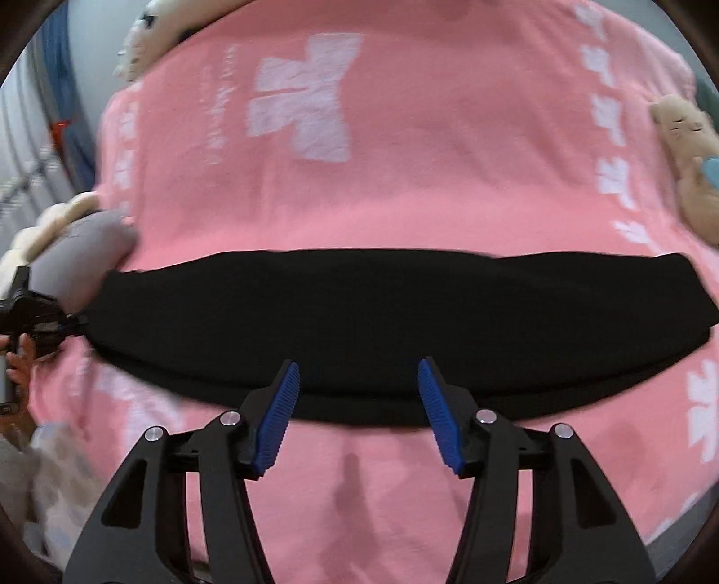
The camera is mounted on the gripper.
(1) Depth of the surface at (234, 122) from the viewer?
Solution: 44.0 centimetres
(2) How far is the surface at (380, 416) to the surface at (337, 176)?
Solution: 39.3 centimetres
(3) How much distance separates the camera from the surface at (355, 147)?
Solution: 41.8 centimetres
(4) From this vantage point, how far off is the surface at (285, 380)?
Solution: 10.1 centimetres
